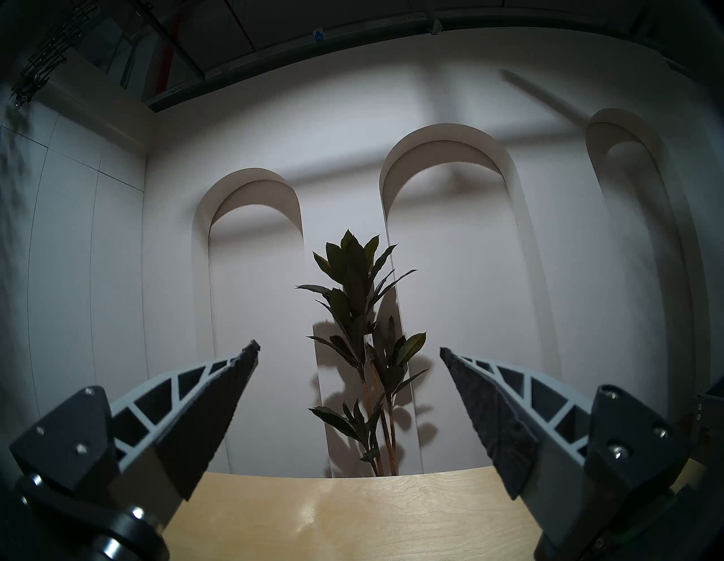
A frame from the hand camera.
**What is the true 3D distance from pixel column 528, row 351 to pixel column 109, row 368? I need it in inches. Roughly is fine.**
About 97 inches.

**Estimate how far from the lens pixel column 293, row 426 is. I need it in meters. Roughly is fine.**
About 1.67 meters.

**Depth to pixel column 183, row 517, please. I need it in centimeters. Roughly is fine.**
About 45 centimeters.

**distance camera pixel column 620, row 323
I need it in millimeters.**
About 1251 millimeters.

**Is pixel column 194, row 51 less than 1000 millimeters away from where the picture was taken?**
No.

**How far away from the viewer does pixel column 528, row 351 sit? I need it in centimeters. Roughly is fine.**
About 150 centimeters.

